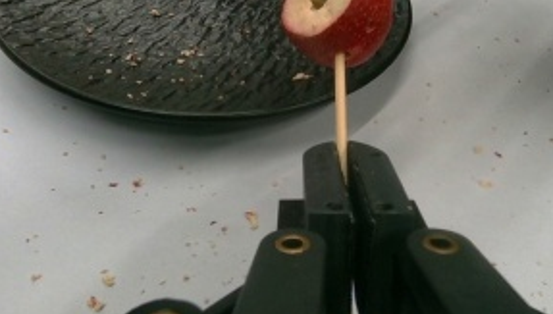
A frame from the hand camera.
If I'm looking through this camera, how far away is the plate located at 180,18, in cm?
around 21.5 cm
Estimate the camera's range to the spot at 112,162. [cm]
around 16.8 cm
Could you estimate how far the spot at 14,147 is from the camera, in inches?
around 6.6 in
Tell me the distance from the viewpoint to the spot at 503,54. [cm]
around 23.6 cm
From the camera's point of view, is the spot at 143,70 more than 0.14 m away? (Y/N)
Y
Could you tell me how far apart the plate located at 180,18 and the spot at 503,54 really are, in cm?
around 18.3 cm
